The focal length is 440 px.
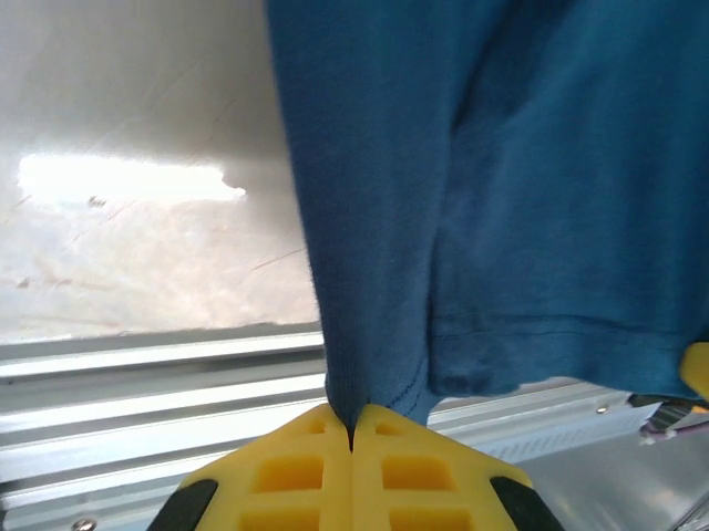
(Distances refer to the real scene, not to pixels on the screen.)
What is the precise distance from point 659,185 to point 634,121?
1.13 inches

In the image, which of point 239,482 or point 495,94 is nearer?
point 239,482

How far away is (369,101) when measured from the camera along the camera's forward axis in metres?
0.118

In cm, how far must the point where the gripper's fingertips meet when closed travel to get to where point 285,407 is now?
12.8

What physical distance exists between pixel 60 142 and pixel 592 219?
186mm

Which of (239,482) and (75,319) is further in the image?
(75,319)

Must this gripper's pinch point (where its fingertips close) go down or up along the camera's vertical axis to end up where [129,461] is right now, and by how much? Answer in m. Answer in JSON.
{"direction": "down", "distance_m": 0.054}

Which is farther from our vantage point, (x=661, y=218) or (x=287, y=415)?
(x=287, y=415)

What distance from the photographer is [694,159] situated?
0.162 meters

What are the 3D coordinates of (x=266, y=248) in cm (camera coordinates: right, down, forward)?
(-3.0, -0.7, 16.2)

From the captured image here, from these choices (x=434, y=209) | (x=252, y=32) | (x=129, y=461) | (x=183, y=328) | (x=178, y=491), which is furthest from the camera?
(x=129, y=461)

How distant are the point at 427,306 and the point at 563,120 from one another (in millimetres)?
81

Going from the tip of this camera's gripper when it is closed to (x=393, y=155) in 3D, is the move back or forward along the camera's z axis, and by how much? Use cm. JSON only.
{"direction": "forward", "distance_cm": 3.3}

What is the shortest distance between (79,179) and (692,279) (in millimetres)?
221

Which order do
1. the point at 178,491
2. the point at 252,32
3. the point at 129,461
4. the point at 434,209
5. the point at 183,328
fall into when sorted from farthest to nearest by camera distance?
the point at 129,461
the point at 183,328
the point at 434,209
the point at 252,32
the point at 178,491

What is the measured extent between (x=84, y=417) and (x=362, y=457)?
15.6 cm

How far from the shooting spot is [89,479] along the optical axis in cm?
19.5

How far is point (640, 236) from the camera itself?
0.568 feet

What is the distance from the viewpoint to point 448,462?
0.224ft

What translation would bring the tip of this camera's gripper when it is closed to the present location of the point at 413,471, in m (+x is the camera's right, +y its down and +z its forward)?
(0.010, -0.001, -0.021)

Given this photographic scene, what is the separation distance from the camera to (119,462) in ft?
0.638

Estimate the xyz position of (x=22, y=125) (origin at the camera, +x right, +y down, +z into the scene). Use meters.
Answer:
(-0.087, -0.038, 0.115)

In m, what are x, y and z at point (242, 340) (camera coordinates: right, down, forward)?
(-0.044, 0.030, 0.181)

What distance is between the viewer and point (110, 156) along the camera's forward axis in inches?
5.00

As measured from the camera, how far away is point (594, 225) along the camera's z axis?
173 mm

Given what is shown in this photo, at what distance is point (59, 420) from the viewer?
172 millimetres

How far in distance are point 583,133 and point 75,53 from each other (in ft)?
0.536
